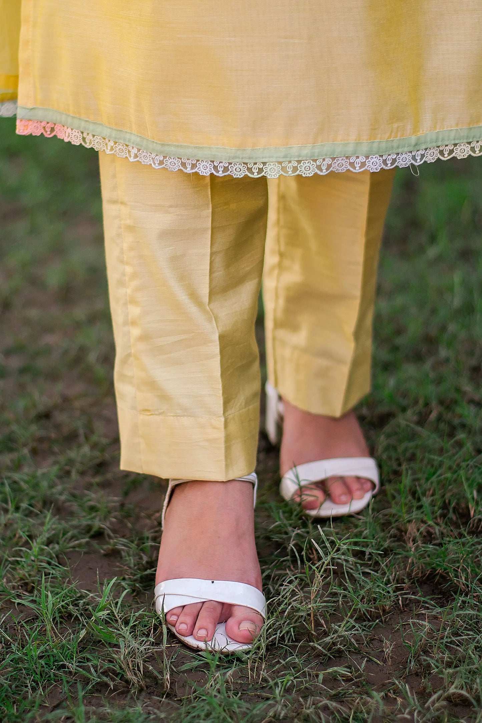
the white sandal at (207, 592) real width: 8.5 cm.
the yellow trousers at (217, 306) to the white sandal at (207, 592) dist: 23.8 cm.
